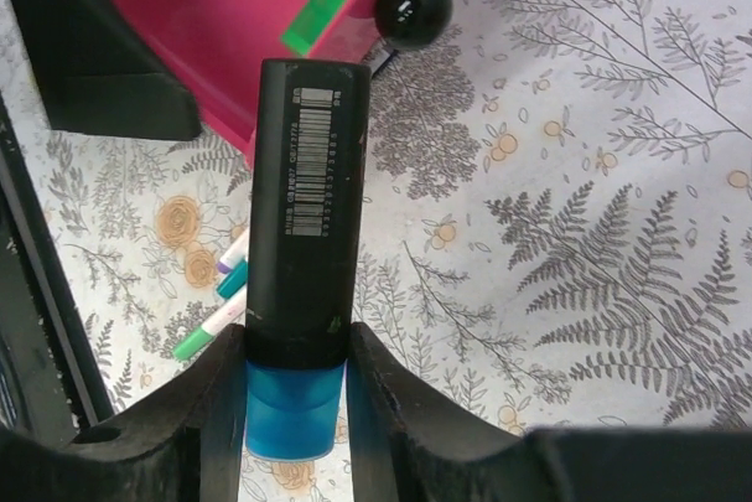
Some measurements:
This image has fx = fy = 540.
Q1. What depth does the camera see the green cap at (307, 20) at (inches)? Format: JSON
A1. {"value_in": 8.9}

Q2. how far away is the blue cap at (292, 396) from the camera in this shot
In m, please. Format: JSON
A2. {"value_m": 0.137}

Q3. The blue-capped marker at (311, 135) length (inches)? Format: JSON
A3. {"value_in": 3.9}

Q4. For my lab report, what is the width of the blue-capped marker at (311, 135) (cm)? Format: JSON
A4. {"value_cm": 2.6}

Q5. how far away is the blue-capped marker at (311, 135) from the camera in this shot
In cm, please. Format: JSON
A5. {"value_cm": 11.5}

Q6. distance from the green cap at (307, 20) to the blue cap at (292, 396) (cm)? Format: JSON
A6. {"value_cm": 16.4}

